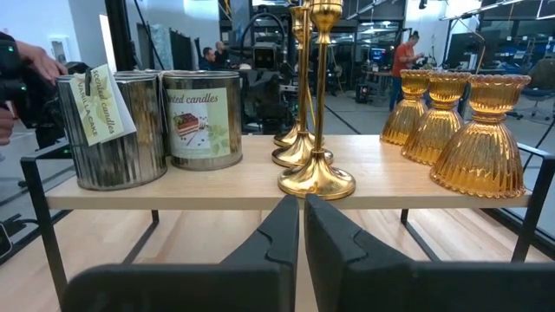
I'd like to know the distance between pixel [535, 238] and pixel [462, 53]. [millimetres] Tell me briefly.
As the crow flies, pixel [535, 238] to pixel [462, 53] is 4280mm.
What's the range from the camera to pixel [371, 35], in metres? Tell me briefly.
Relative to the camera, pixel [371, 35] sits at a depth of 4.699m.
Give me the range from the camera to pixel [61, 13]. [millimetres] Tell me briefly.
Looking through the camera, pixel [61, 13] is about 4180mm away.
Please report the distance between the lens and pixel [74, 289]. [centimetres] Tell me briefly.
In camera coordinates, pixel [74, 289] has a depth of 3.6cm.
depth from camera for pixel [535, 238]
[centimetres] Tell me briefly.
The camera is separated from pixel [535, 238] by 39.6cm.
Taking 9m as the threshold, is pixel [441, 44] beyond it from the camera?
no
